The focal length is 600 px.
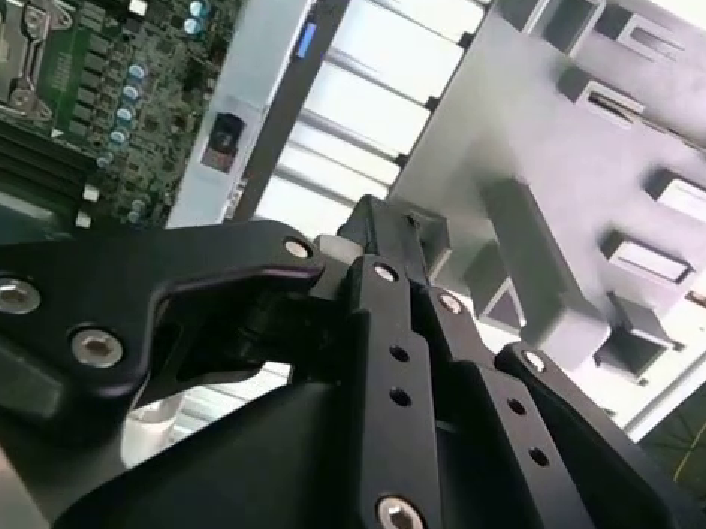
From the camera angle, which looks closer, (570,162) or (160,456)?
(160,456)

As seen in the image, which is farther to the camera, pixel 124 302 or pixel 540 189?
pixel 540 189

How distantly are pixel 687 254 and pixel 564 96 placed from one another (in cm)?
14.4

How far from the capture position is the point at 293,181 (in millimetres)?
378

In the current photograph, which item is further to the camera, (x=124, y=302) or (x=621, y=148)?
(x=621, y=148)

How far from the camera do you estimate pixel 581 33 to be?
28.5 cm

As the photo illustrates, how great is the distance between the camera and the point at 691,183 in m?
0.359

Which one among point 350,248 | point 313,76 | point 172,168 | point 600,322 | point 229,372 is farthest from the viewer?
point 172,168

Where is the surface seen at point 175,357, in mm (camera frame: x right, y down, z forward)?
(-30, 16, 100)

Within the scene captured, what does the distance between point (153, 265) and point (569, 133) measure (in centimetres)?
31.4

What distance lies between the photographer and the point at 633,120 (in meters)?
0.325

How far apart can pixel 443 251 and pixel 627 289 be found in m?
0.149

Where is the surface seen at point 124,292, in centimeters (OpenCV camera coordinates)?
(-3.2, 0.4, 8.3)

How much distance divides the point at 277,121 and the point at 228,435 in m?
0.283

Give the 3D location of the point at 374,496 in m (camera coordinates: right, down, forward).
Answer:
(0.002, 0.026, 0.066)

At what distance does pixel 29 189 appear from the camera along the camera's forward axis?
361 mm

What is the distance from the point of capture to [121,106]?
0.330 m

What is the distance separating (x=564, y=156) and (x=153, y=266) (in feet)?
1.042

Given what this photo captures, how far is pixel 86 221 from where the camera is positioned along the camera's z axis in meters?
0.354

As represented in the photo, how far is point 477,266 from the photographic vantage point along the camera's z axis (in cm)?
39.6

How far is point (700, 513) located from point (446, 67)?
286mm

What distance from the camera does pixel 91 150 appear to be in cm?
34.8

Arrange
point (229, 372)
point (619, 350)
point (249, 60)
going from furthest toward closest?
1. point (619, 350)
2. point (249, 60)
3. point (229, 372)
